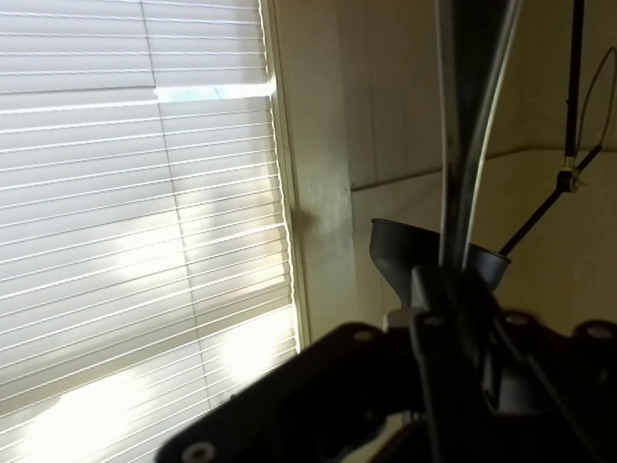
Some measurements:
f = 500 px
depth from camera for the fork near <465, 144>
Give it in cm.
12.8 cm.
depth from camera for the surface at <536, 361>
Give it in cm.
9.7 cm.
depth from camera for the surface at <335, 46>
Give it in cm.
82.6 cm.
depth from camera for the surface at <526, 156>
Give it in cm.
120.8 cm.
